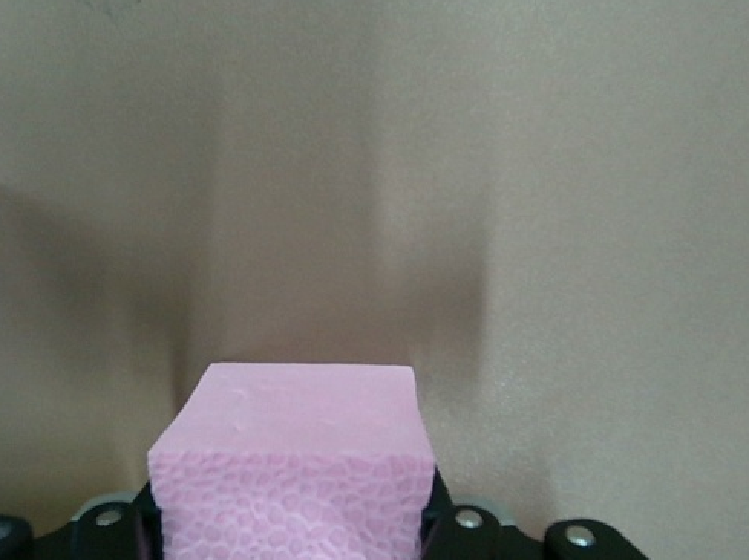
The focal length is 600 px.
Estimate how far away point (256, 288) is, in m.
0.174
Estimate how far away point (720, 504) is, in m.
0.174
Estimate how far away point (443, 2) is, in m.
0.161
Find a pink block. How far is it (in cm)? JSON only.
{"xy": [293, 470], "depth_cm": 12.3}
